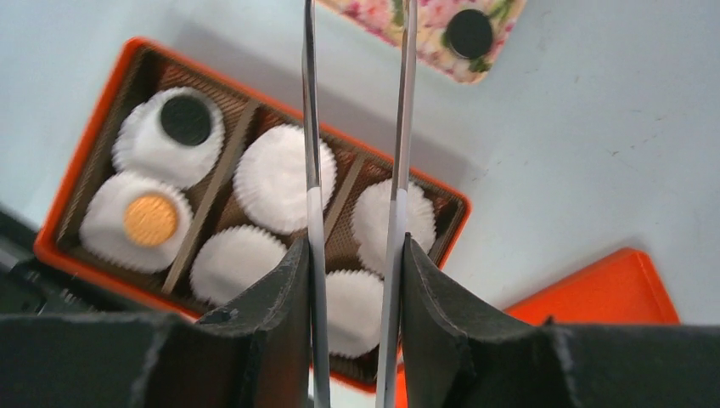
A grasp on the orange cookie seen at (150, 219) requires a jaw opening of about 5.0 centimeters.
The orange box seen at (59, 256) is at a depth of 30.0 centimeters.
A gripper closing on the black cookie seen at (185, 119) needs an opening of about 4.5 centimeters.
